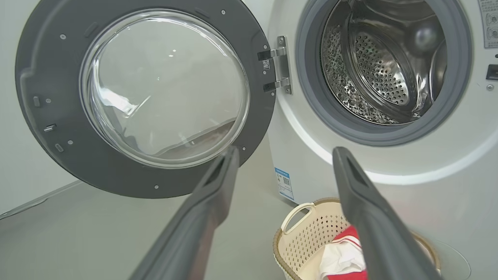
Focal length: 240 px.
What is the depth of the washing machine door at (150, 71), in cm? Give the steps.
True size ≈ 41.2 cm
Opposite edges: (34, 135), (253, 16)
Size in pixels = √((253 − 34)² + (135 − 16)²) = 249 px
Distance = focal length × true size / size in pixels = 240 × 41.2 / 249 = 39.7 cm
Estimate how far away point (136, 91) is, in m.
0.392
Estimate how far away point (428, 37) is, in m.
0.370
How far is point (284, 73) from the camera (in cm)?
55.7
